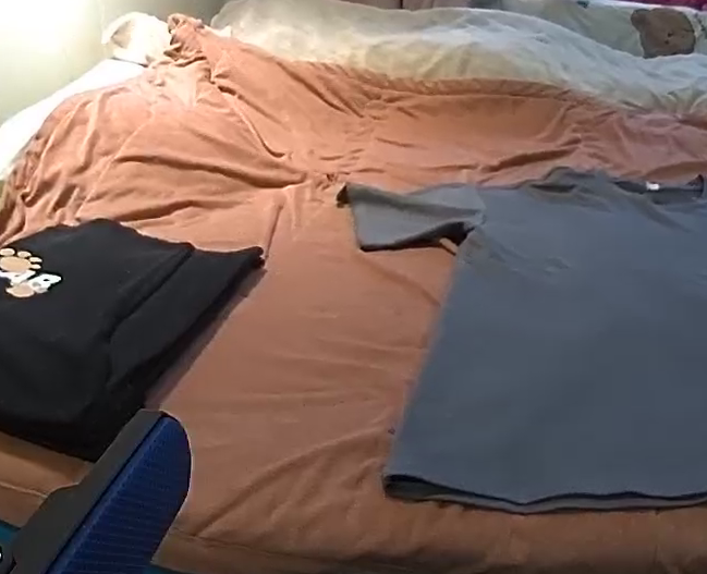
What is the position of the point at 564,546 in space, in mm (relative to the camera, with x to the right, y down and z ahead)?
(120, 158, 366)

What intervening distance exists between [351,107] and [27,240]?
0.727m

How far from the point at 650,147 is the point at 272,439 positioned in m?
0.918

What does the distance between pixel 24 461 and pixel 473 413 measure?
32.8 centimetres

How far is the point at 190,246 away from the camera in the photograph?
2.234 ft

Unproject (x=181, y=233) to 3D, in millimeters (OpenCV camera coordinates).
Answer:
(-218, -63, 823)

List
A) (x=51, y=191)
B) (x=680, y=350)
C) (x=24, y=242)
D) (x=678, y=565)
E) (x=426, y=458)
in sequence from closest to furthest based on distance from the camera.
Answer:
1. (x=678, y=565)
2. (x=426, y=458)
3. (x=680, y=350)
4. (x=24, y=242)
5. (x=51, y=191)

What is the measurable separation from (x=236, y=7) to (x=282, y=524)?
1.518 metres

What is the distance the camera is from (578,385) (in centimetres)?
49.5

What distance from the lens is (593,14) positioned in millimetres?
1742

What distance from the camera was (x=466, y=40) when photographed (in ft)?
4.341

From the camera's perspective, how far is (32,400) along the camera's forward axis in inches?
17.61

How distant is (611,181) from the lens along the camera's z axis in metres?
0.922

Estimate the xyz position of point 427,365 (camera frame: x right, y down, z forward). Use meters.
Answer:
(0.058, 0.062, 0.527)

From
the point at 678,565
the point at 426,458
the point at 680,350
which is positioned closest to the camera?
the point at 678,565

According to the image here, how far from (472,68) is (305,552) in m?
1.090

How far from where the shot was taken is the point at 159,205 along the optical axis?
862 mm

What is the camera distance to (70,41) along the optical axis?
1.123 meters

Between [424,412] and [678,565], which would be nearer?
[678,565]

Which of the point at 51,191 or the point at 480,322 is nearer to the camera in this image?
the point at 480,322

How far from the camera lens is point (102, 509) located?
9.1cm

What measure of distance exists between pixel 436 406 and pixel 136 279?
1.026 ft
